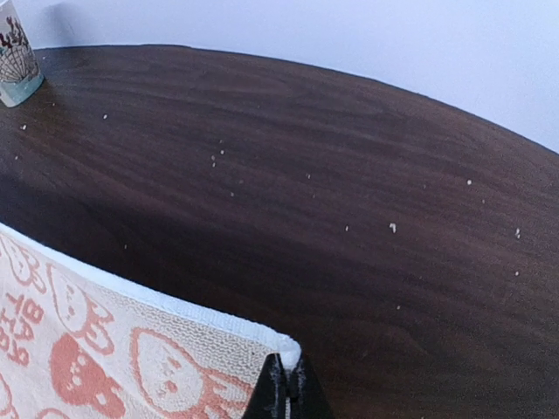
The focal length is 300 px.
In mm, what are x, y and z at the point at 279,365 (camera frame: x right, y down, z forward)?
(-1, 47, 80)

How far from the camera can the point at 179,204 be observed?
200 millimetres

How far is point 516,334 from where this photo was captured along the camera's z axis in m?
0.147

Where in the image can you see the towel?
(131, 349)

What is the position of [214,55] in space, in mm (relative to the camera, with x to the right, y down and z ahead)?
(-79, -173, 300)

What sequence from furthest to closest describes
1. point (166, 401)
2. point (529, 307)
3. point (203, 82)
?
point (203, 82), point (529, 307), point (166, 401)

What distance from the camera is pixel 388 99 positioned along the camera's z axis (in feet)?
0.847

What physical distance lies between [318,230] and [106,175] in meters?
0.175

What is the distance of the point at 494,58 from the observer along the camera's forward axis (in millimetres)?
196

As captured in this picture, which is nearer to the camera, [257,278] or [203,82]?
[257,278]

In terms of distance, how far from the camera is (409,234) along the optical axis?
0.188m

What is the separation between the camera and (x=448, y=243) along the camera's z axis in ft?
0.602

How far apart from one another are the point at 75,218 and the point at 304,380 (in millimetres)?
212

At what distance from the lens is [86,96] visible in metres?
0.274

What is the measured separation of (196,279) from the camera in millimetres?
173

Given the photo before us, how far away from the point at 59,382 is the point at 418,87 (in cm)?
38.9

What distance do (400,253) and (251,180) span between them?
0.375 ft

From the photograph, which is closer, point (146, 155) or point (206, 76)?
point (146, 155)
